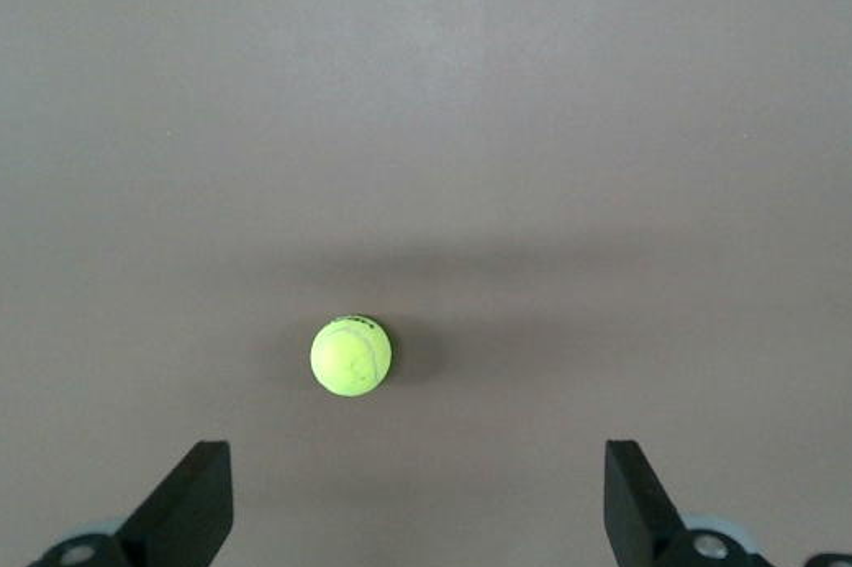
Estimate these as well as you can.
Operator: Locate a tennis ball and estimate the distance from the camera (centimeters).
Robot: (351, 356), 49.8 centimeters
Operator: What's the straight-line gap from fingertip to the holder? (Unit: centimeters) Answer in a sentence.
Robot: The camera can't see the holder from here.
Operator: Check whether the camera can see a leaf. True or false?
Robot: false
